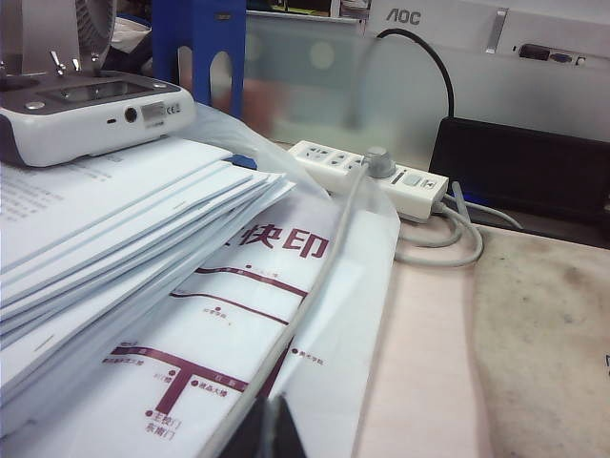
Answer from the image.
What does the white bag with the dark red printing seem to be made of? It seems to be made of thin plastic.
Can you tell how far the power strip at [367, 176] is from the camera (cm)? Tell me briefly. From the viewpoint of this photo, the power strip at [367, 176] is 49.4 centimetres away.
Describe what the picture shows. A stack of papers and a printed plastic bag lie on a cluttered table, with a white and grey device on the papers, a white power strip with a cable plugged in, and the back of an AOC monitor behind.
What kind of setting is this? A cluttered desk or worktable
